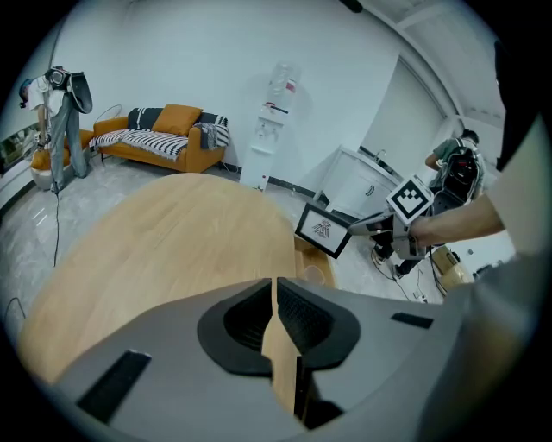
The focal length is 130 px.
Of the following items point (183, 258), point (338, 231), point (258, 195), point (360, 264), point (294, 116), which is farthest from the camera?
point (294, 116)

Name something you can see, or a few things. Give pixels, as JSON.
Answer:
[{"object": "drawer", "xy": [315, 263]}]

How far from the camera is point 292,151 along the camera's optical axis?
4.928ft

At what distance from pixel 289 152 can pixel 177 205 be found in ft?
4.91

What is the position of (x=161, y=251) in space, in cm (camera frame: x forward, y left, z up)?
(20.2, 22.0, -6.8)

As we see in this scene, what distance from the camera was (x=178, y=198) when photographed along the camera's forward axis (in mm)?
323

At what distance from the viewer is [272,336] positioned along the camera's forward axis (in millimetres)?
167

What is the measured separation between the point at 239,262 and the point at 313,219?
0.23 m

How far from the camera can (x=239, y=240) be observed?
296 millimetres

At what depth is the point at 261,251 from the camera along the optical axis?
0.29 meters

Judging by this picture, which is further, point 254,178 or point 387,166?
point 387,166

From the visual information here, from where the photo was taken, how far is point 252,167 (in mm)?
1284

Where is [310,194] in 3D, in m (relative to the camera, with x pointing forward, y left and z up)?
(1.869, -0.513, 0.329)

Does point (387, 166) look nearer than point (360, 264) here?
No

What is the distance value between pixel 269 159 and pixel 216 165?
2.706 ft

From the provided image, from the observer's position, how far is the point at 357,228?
28.0cm

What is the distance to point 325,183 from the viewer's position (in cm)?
165.2

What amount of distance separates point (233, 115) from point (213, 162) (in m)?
0.61
